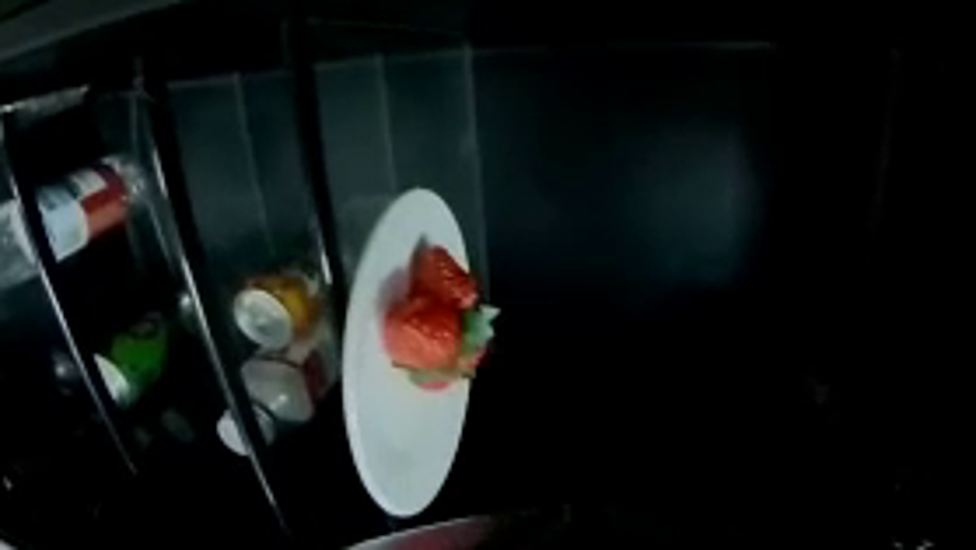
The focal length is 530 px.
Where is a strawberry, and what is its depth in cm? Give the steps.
Location: (435, 320)
Opposite edges: (411, 378), (465, 268)
Size in the image = √((465 - 411)² + (378 - 268)²) = 123 px
True size ≈ 5.7 cm
Distance = focal length · true size / size in the image = 530 · 5.7 / 123 = 24.6 cm
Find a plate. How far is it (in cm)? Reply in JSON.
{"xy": [393, 432], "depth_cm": 22.1}
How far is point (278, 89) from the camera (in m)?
0.411
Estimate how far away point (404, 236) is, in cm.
23.4
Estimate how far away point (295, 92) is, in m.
0.164
